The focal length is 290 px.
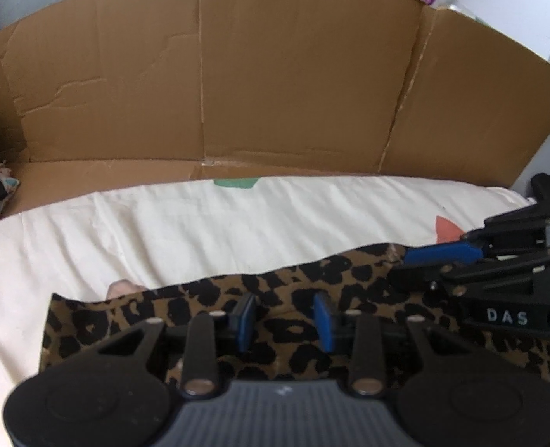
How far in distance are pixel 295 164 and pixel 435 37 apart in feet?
0.769

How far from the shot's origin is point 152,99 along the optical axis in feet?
0.947

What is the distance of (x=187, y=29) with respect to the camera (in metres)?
0.236

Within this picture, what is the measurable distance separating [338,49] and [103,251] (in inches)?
11.67

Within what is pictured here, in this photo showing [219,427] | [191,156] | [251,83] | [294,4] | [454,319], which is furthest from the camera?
[191,156]

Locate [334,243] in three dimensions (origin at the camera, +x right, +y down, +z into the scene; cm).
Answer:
(5.1, 1.7, 24.0)

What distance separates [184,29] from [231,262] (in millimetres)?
242

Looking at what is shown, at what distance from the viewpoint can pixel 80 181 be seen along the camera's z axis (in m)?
0.294

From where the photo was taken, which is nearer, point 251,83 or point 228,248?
point 228,248

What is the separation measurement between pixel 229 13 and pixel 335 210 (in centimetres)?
23.1

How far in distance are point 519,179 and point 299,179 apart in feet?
1.155

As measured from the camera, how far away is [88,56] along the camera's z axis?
0.773 feet

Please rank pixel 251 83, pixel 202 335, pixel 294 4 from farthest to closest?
1. pixel 251 83
2. pixel 294 4
3. pixel 202 335

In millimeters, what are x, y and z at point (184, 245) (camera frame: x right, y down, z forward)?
(-74, 17, 223)

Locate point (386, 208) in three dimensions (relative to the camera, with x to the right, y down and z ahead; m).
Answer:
(0.114, -0.016, 0.276)

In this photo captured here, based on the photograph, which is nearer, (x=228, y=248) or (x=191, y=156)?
(x=228, y=248)

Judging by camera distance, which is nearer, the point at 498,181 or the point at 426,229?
the point at 426,229

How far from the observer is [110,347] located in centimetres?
7.0

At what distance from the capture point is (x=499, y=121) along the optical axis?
260mm

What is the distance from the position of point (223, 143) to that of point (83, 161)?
204 millimetres

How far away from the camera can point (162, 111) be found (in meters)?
0.301

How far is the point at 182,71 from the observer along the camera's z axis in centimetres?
26.9

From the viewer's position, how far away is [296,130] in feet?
1.076
